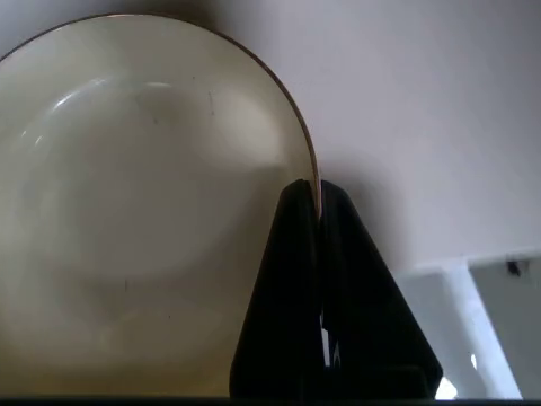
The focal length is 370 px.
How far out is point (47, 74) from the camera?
0.516 ft

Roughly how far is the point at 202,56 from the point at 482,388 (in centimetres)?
56.3

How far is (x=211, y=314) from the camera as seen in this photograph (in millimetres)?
155

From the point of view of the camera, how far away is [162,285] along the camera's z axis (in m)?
0.162

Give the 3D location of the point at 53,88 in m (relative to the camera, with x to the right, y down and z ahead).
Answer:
(-0.091, -0.049, 0.161)

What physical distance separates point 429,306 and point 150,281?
45.1cm

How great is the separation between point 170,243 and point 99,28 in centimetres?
8.9

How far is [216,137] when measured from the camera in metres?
0.161

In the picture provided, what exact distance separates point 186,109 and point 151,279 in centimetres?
7.4

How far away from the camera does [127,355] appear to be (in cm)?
15.6

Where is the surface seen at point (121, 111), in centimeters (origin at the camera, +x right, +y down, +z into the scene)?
(-6.5, -4.0, 16.5)

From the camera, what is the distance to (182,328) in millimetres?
157

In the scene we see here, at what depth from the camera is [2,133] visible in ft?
0.531

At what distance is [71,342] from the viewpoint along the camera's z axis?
0.157 metres

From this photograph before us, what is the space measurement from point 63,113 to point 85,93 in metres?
0.013

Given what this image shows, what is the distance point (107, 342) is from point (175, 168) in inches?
3.07

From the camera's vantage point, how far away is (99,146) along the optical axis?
0.167m

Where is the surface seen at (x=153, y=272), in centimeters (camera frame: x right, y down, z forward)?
(-5.0, 3.0, 16.3)
